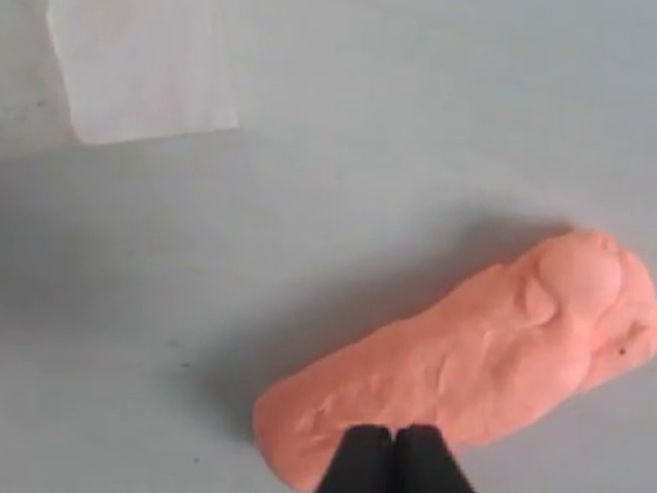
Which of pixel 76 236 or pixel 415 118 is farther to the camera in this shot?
pixel 76 236

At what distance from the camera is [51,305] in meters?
0.184

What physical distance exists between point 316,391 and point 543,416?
0.151 ft

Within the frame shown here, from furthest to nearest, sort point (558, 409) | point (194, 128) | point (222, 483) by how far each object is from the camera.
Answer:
point (222, 483) > point (558, 409) > point (194, 128)

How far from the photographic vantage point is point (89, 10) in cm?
11.2

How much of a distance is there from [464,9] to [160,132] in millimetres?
62

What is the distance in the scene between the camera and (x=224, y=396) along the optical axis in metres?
0.179

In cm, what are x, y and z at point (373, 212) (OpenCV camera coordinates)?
(0.9, -0.7, 16.4)

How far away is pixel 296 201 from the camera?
0.547ft

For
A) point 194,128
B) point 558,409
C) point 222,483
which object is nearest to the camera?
point 194,128

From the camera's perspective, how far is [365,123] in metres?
0.161

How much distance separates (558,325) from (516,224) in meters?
0.023

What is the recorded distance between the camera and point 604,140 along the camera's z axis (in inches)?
5.95

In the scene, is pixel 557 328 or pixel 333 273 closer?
pixel 557 328

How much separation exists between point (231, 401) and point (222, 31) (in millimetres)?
76

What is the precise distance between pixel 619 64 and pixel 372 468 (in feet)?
0.296

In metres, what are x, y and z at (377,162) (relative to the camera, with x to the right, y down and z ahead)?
(0.010, -0.016, 0.162)

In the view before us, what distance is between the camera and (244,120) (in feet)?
0.545

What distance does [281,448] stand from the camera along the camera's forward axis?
0.530 feet

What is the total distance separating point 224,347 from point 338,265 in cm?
3.1

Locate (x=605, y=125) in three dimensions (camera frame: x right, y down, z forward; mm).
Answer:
(51, -22, 151)

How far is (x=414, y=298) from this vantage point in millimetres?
165

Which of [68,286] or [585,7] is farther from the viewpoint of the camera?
[68,286]
